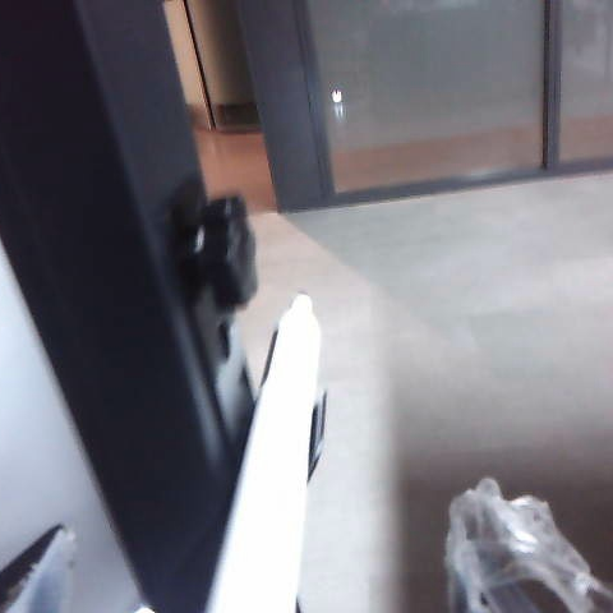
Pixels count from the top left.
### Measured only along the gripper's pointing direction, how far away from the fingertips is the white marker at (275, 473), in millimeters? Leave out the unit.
25

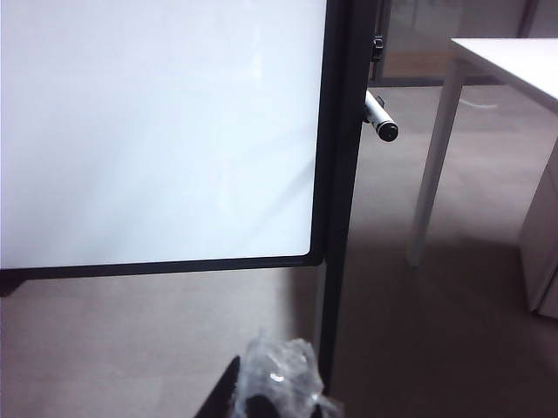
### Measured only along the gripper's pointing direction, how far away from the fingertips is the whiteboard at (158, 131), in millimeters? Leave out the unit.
275

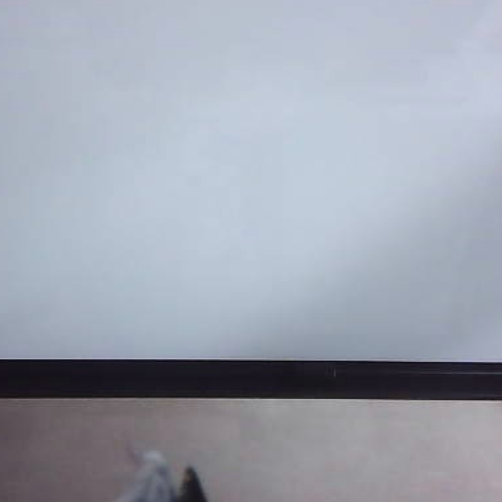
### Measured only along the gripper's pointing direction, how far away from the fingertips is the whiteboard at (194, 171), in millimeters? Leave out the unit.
307

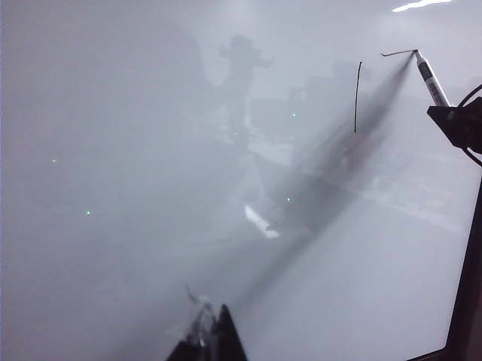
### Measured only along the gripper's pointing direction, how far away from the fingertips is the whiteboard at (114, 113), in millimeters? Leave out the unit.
271

